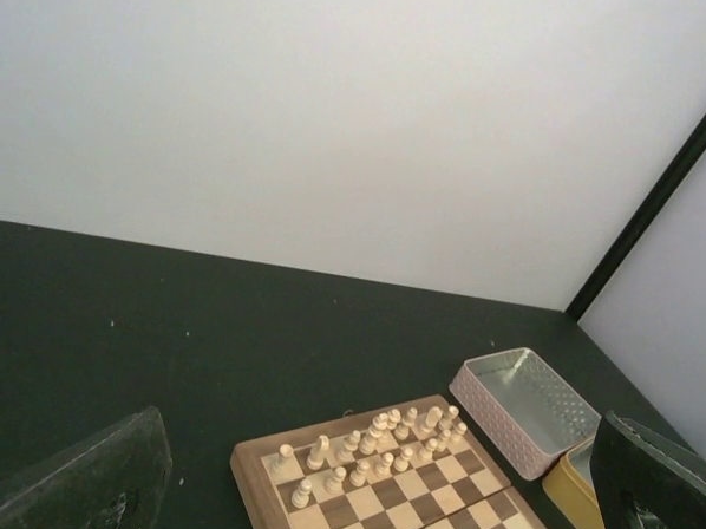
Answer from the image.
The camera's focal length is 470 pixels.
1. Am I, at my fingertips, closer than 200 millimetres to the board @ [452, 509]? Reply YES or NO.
NO
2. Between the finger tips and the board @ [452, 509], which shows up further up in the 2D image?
the finger tips
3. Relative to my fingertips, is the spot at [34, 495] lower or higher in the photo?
lower
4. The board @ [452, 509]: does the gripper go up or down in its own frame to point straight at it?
down
